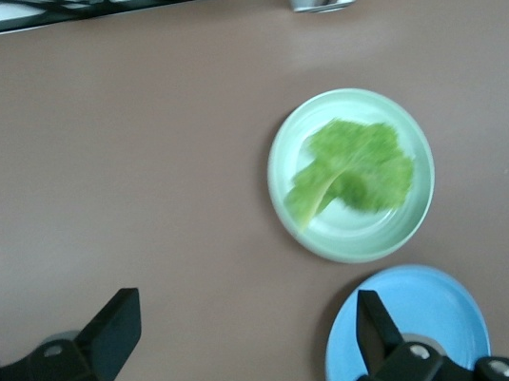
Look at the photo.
Query: Please report the distance between the fingertips and the lettuce at (354,167).
Options: 17 cm | 29 cm
Result: 29 cm
